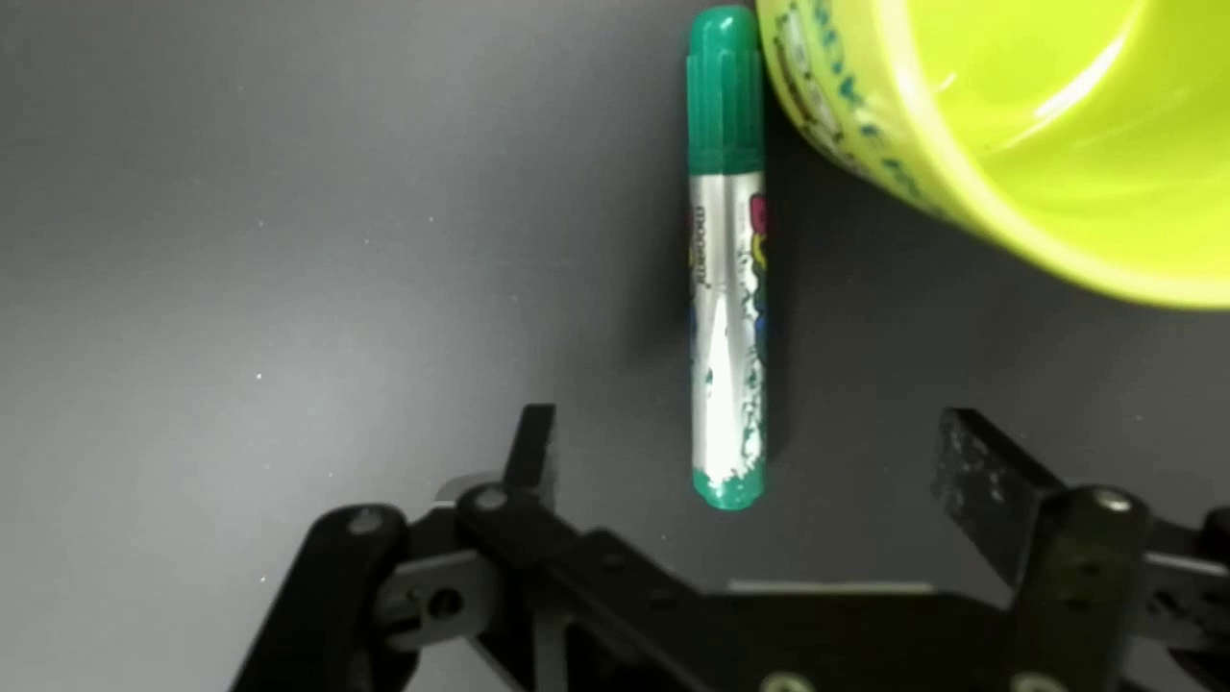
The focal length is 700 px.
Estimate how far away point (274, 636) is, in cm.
8.5
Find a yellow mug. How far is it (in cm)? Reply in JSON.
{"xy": [1031, 113], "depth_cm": 15.4}
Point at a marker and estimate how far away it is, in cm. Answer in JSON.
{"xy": [724, 54], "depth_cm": 14.6}
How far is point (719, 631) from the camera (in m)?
0.08
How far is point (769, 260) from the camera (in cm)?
17.9
